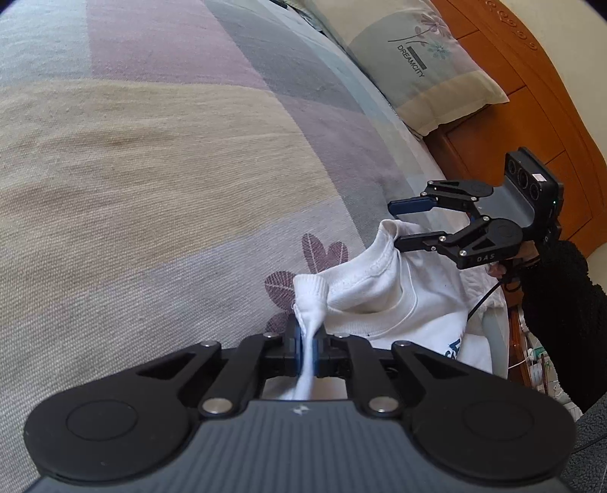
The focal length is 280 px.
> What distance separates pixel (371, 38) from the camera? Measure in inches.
It's 22.9 inches away.
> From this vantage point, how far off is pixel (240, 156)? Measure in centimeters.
Approximately 17.2 centimeters.
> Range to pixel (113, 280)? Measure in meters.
Maybe 0.092 meters.
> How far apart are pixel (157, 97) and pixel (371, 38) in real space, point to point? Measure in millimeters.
I get 720 millimeters.
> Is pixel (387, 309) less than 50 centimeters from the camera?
yes
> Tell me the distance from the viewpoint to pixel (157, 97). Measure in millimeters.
Around 142 millimeters.
